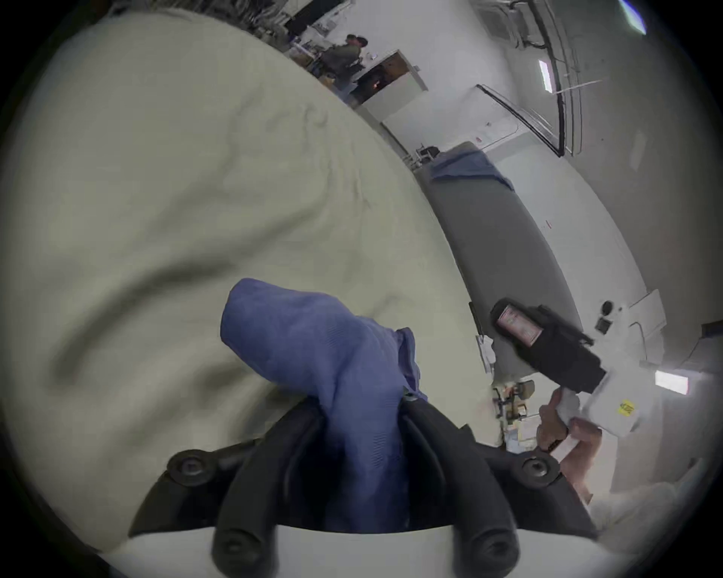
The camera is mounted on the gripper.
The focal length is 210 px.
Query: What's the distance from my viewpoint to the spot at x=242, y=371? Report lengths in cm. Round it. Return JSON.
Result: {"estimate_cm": 15}
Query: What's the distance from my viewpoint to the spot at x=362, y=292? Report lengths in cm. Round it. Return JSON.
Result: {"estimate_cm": 32}
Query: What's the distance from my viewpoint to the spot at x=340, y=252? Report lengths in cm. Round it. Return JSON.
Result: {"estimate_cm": 32}
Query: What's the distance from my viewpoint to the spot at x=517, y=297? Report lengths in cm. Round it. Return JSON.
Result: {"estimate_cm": 83}
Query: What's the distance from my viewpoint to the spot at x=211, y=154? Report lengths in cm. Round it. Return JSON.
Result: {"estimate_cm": 18}
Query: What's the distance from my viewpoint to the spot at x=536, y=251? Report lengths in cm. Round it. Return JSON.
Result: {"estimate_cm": 80}
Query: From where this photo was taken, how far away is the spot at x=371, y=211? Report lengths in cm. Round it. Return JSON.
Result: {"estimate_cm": 47}
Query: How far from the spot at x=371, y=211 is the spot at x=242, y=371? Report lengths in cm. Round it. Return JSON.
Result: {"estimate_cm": 42}
